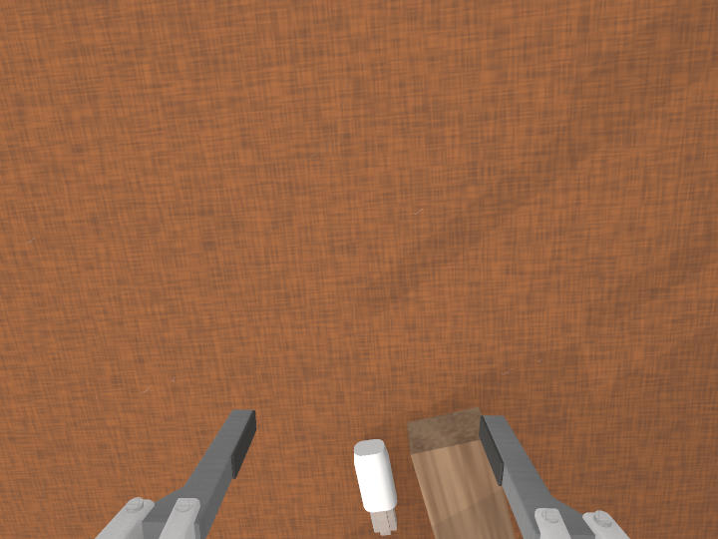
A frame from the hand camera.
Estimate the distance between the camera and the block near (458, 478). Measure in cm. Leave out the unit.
18.4
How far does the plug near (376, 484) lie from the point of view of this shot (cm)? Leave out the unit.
20.0
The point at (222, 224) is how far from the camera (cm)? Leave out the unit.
18.5
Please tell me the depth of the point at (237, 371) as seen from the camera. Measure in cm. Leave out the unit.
20.2
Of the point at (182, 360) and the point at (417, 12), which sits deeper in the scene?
point at (182, 360)
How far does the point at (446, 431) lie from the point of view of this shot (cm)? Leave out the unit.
19.0
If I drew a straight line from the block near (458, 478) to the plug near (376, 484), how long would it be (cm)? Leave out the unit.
4.0
